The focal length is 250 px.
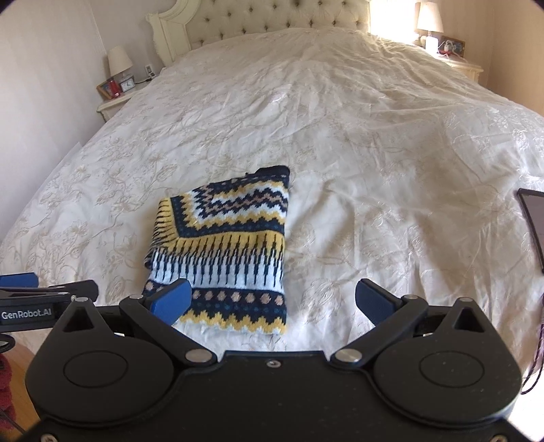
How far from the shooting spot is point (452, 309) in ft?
0.23

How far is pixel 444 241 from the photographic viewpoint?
0.30 meters

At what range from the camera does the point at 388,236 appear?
0.34 metres

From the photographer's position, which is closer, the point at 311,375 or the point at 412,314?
the point at 311,375

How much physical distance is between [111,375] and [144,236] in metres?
0.43

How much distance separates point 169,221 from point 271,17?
5.432 ft

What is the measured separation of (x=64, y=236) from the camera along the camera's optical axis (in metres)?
0.44

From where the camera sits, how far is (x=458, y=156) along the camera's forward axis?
0.35 metres

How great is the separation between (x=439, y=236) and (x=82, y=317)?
0.39 meters

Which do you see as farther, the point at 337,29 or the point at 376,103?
the point at 337,29

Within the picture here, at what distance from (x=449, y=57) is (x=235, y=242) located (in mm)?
1820

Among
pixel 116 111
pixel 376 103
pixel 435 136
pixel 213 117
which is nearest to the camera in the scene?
pixel 435 136

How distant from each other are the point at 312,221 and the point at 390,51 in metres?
1.26

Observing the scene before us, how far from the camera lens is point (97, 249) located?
16.36 inches

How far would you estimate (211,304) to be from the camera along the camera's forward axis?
0.944 feet

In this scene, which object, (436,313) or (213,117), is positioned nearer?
(436,313)

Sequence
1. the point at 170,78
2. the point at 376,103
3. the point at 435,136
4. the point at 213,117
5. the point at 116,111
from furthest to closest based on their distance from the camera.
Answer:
the point at 116,111
the point at 170,78
the point at 213,117
the point at 376,103
the point at 435,136

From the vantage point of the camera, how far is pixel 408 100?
54.9 cm

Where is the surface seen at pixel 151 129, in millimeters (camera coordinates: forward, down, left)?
(722, -316, 408)

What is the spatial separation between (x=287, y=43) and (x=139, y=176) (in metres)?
1.16

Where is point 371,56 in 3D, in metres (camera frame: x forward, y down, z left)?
(0.967, -0.817, -0.466)

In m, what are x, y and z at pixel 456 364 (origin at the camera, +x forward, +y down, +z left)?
(0.044, 0.035, -0.045)

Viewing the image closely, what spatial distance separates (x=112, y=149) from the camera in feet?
2.26
